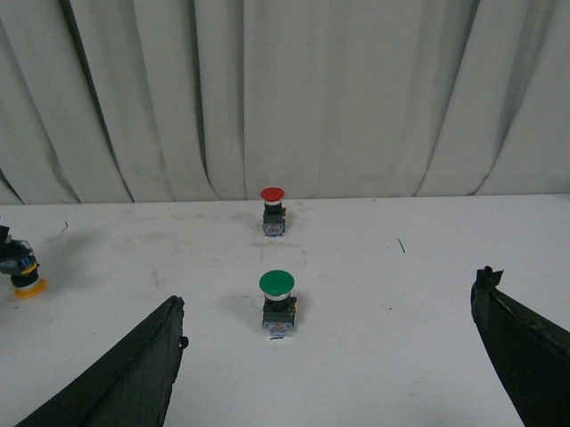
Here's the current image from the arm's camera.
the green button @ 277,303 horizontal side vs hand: left
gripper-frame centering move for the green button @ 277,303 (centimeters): left: 2; down: 21
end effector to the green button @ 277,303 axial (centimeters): 21
